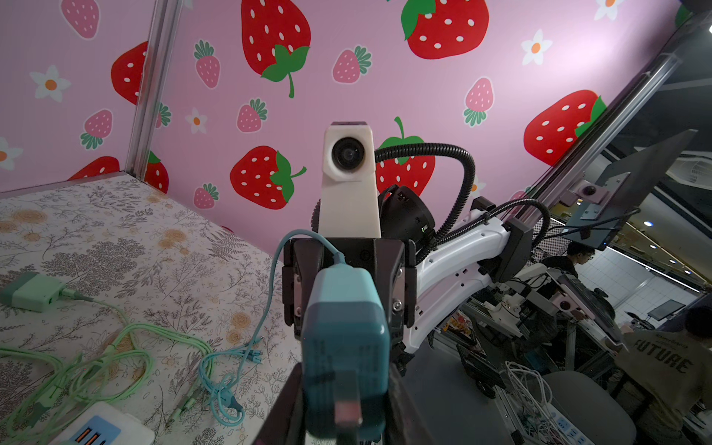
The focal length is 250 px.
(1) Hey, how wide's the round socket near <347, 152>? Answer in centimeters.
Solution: Close to 2.2 cm.
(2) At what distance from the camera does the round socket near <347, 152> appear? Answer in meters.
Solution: I'd estimate 0.163 m.
